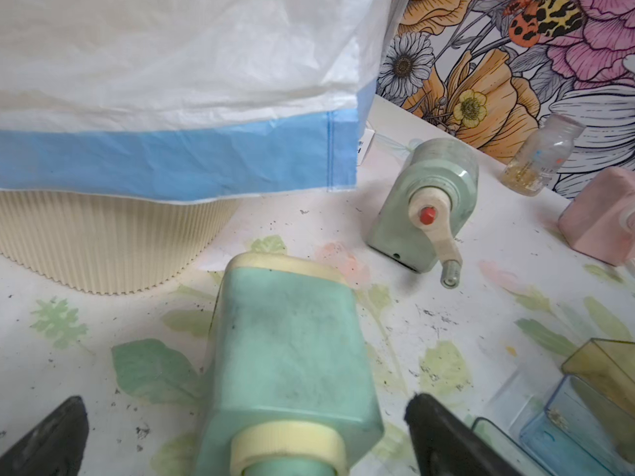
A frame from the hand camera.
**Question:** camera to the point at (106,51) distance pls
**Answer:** 8.6 cm

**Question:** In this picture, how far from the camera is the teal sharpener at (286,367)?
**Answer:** 10.4 cm

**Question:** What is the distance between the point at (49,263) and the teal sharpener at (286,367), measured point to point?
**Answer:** 15.4 cm

